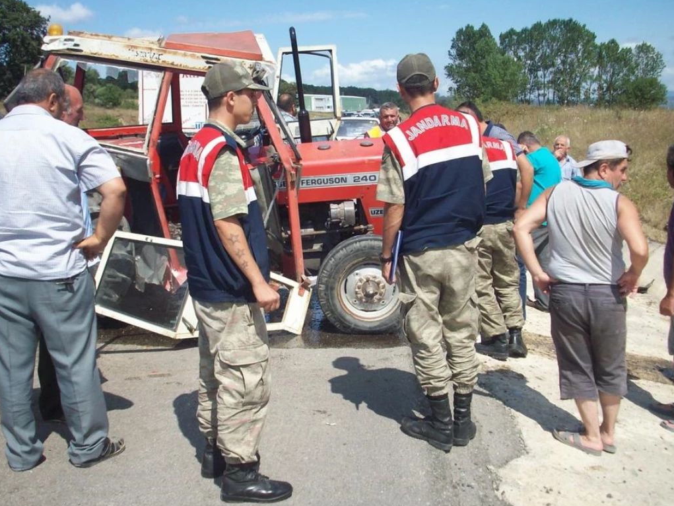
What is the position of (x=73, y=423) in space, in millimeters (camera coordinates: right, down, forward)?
(-1379, 889, 3176)

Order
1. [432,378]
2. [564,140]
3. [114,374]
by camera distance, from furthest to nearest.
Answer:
[564,140], [114,374], [432,378]

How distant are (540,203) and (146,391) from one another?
2.89 meters

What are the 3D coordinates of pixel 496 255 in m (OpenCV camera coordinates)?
(1.31, 0.02, 4.92)

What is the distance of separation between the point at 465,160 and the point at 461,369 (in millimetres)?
1186

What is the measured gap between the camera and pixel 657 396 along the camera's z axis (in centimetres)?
433

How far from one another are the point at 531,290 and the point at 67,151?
567cm

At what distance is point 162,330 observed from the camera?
16.2 feet

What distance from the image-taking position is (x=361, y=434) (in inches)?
141

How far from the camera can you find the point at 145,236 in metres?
4.96

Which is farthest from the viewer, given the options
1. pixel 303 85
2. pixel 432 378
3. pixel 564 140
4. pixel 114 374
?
pixel 564 140

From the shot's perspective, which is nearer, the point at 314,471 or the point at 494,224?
the point at 314,471

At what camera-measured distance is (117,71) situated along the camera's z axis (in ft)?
16.7

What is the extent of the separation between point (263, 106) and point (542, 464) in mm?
3426

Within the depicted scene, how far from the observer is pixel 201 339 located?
2952mm

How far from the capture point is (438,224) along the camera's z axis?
325 cm

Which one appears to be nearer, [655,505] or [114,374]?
[655,505]

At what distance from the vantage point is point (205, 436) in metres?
3.11

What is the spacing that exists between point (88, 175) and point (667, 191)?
993 cm

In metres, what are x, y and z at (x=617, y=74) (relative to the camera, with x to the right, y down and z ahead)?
(34.75, -22.12, 73.54)

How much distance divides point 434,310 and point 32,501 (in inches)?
88.1

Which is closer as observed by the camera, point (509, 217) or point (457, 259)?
point (457, 259)

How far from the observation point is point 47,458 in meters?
3.31
